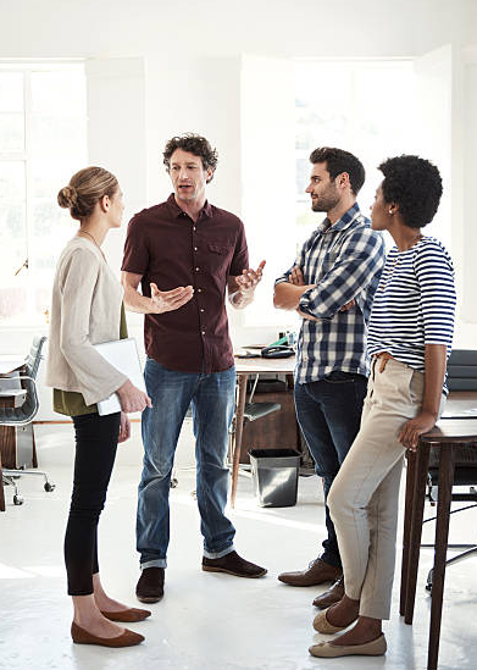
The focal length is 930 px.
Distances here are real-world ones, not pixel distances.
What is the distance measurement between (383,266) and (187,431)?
4241mm

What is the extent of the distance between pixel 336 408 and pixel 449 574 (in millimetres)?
1171

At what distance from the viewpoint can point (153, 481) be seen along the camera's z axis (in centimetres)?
415

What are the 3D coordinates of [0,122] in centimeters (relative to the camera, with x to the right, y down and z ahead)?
(-205, -183, 806)

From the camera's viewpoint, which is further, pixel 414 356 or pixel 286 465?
pixel 286 465

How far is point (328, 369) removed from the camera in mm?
3812

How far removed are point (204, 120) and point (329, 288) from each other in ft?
14.7

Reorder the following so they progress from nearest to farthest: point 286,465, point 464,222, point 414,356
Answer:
1. point 414,356
2. point 286,465
3. point 464,222

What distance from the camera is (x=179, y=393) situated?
13.5 ft

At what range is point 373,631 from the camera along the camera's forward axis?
134 inches

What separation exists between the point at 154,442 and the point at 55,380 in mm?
867

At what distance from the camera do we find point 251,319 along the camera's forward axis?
773 cm

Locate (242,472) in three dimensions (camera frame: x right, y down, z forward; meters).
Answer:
(0.03, 0.97, 6.56)

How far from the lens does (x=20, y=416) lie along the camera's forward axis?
656cm

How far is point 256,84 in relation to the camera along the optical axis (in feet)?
24.9

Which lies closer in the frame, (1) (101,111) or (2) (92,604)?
(2) (92,604)

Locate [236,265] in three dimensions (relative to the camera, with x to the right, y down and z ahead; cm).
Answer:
(-1, -33, 441)

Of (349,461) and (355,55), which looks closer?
(349,461)

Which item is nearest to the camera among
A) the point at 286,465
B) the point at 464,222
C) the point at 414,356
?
the point at 414,356

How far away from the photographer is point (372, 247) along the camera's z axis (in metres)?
3.78

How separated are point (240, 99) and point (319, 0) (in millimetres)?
1122

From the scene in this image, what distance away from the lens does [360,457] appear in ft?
10.7

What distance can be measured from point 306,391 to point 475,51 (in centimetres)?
451
